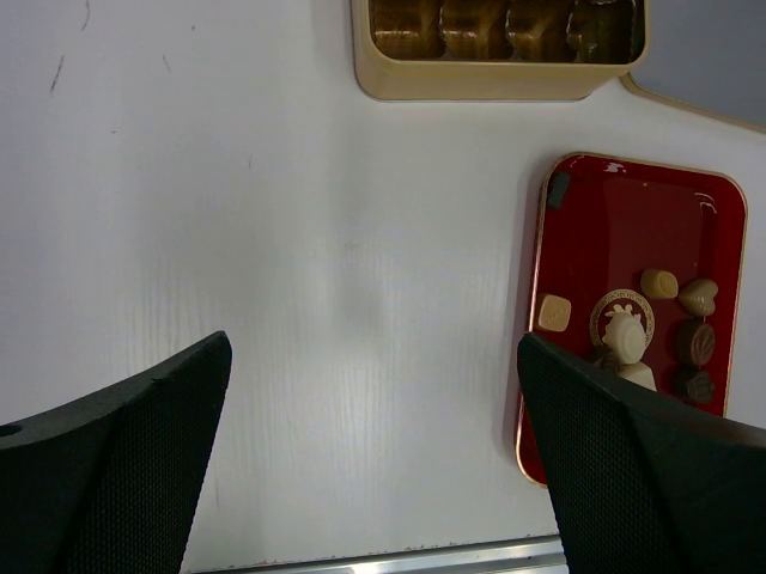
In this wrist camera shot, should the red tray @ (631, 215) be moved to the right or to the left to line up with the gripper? left
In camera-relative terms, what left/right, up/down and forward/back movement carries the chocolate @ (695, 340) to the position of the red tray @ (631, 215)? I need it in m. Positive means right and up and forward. -0.047, +0.094, +0.004
